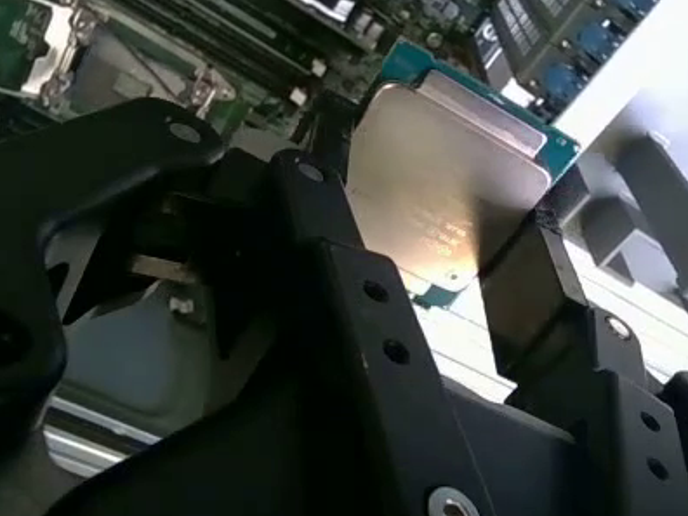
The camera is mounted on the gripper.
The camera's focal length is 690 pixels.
the spot at pixel column 466, row 393 z distance from camera: 9.0 cm
the spot at pixel column 277, row 212 compared to the spot at pixel column 131, row 360, nearer: the spot at pixel column 277, row 212
distant one of the spot at pixel column 617, row 77, the spot at pixel column 0, row 178: the spot at pixel column 617, row 77
the spot at pixel column 417, row 457 camera distance: 6.7 cm
d(the spot at pixel column 617, row 77, the spot at pixel column 195, row 464): 21.1 cm
the spot at pixel column 195, row 464 depth value: 6.9 cm
spatial distance the spot at pixel column 0, row 178 to the spot at pixel column 277, row 212: 3.6 cm
distance the spot at pixel column 131, row 360 to the spot at pixel column 417, row 457: 34.8 cm
